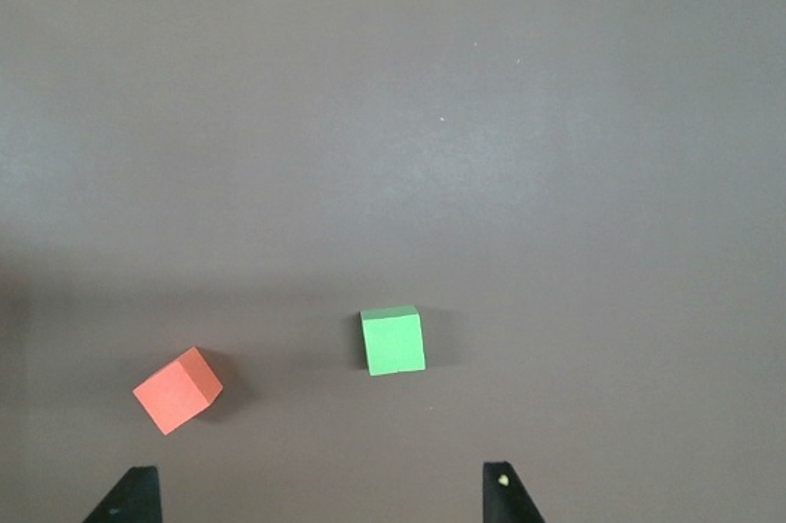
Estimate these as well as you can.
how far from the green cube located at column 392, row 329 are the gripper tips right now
40.2 cm
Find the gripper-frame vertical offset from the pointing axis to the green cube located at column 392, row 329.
down by 4.6 cm
